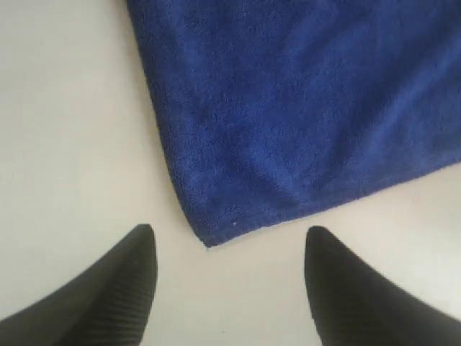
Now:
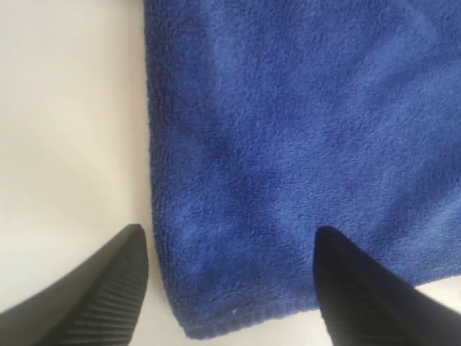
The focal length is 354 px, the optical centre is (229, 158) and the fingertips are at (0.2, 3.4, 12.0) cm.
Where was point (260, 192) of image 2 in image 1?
[237, 141]
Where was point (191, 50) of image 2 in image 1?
[170, 54]
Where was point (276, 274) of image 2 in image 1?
[260, 197]
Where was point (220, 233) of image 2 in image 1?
[216, 175]
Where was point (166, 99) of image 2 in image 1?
[160, 88]
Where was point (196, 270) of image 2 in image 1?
[204, 200]
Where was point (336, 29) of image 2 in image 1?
[263, 21]
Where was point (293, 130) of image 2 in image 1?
[250, 94]
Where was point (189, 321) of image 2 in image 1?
[205, 233]
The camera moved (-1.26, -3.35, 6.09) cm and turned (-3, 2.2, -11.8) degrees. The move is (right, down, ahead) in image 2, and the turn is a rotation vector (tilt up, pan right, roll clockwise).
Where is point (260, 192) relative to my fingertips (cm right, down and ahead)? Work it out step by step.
In image 1: (237, 141)
Lens distortion: small
Corrected for the turn = (237, 141) rotated by (3, -2.2, 11.8) degrees = (229, 123)
Parallax in y = 123 - 192 = -69 px
Pixels from centre = 123 - 158 = -35 px
Depth = (focal length * move down - pixels from centre * move ahead) / parallax = (354 * (-3.35) - (-35) * 6.09) / (-69) = (-1185.9 - (-213.15)) / (-69) = -972.75 / (-69) = 14.1 cm
Right of the camera = (x - centre x) * depth / focal length = (260 - 229) * 14.1 / 354 = 1.2 cm
Down from the camera = (y - centre y) * depth / focal length = (192 - 158) * 14.1 / 354 = 1.4 cm
Offset = (right, down, depth) - fingertips = (1.2, 1.4, 14.1) - (0.2, 3.4, 12.0) = (1.0, -2.0, 2.1) cm
Between the fingers? no
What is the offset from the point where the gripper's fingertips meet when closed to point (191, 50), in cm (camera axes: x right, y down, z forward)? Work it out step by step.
In image 1: (170, 54)
Lens distortion: small
Corrected for the turn = (170, 54) rotated by (3, -2.2, 11.8) degrees = (180, 21)
Parallax in y = 21 - 50 = -29 px
Pixels from centre = 21 - 158 = -137 px
Depth = (focal length * move down - pixels from centre * move ahead) / parallax = (354 * (-3.35) - (-137) * 6.09) / (-29) = (-1185.9 - (-834.33)) / (-29) = -351.57 / (-29) = 12.1 cm
Right of the camera = (x - centre x) * depth / focal length = (191 - 229) * 12.1 / 354 = -1.3 cm
Down from the camera = (y - centre y) * depth / focal length = (50 - 158) * 12.1 / 354 = -3.7 cm
Offset = (right, down, depth) - fingertips = (-1.3, -3.7, 12.1) - (0.2, 3.4, 12.0) = (-1.5, -7.1, 0.1) cm
Between the fingers? no
